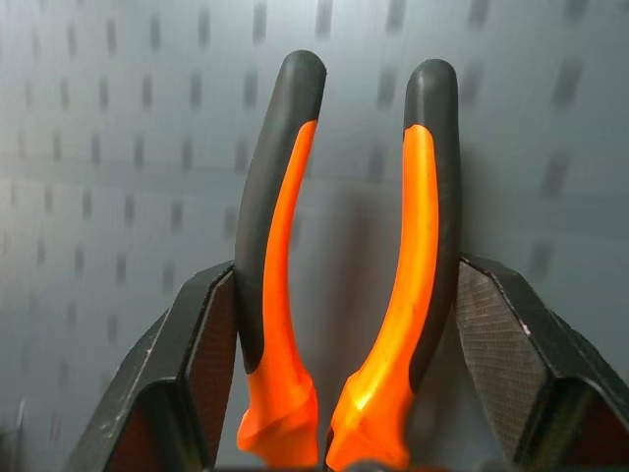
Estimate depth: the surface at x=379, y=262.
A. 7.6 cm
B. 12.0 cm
B
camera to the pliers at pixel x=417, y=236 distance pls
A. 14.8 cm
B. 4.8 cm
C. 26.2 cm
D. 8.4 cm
D
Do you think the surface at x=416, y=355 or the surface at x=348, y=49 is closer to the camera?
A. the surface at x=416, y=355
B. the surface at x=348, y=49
A
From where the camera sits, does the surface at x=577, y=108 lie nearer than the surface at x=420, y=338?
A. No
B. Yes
A
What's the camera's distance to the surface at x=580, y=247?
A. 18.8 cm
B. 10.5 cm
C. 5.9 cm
B
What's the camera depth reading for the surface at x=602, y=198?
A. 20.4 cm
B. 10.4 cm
B
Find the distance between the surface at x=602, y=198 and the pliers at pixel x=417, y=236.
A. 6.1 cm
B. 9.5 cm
A
